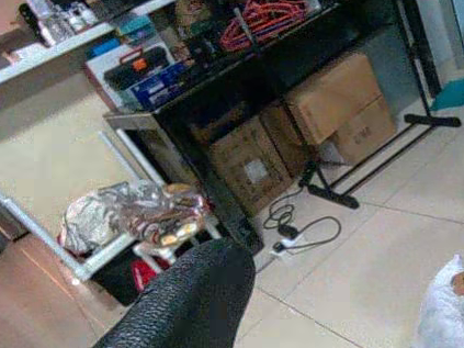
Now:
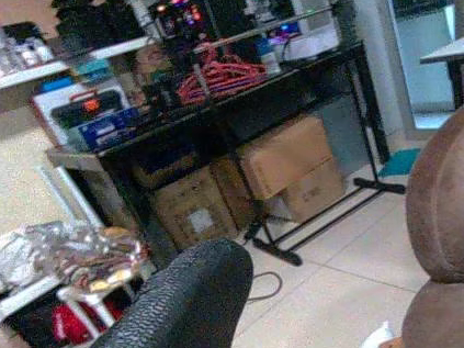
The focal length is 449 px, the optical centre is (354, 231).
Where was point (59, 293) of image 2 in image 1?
[135, 249]
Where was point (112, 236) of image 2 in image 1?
[175, 192]
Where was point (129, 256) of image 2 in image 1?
[194, 210]
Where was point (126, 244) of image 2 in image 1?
[189, 198]
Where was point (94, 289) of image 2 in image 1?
[166, 243]
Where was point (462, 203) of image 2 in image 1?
out of view
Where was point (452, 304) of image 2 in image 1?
out of view
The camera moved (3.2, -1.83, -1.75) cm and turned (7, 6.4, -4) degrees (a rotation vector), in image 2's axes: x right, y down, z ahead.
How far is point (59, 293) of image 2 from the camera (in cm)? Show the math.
In image 1: (135, 249)
Lens distortion: small
Without the rotation = (135, 249) rotated by (-7, -6.4, 4) degrees = (63, 289)
Shift in x = 63 - 59 = 4 px, too small to triangulate
Depth ≈ 175.8 cm
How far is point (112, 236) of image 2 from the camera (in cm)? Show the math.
In image 1: (175, 192)
Lens distortion: small
Without the rotation = (175, 192) rotated by (-7, -6.4, 4) degrees = (116, 232)
Shift in x = 116 - 112 = 4 px, too small to triangulate
Depth ≈ 169.2 cm
